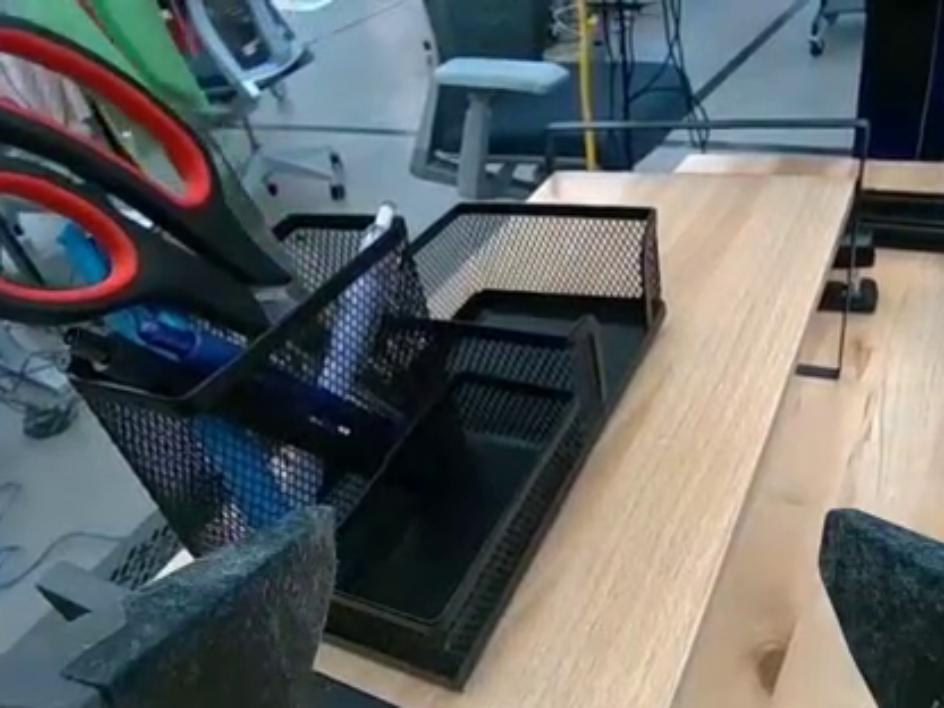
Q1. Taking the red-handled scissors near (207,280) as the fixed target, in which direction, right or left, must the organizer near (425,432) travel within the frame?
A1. left

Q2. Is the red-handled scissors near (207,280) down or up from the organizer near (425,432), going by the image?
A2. up

